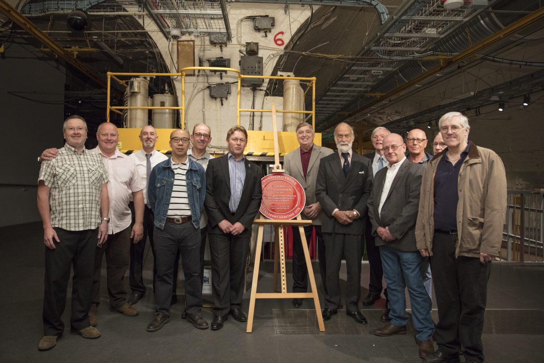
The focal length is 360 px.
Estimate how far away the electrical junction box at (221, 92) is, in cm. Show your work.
Edge pixels: (209, 91), (230, 91)
Physical size ≈ 40.0 cm
Size in the image = 230 - 209 = 21 px
Distance from the camera = focal length × physical size / size in the image = 360 × 40.0 / 21 = 685.7 cm
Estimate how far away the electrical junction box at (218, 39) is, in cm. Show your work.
Edge pixels: (208, 39), (227, 39)
Physical size ≈ 34.8 cm
Size in the image = 227 - 208 = 19 px
Distance from the camera = focal length × physical size / size in the image = 360 × 34.8 / 19 = 659.4 cm
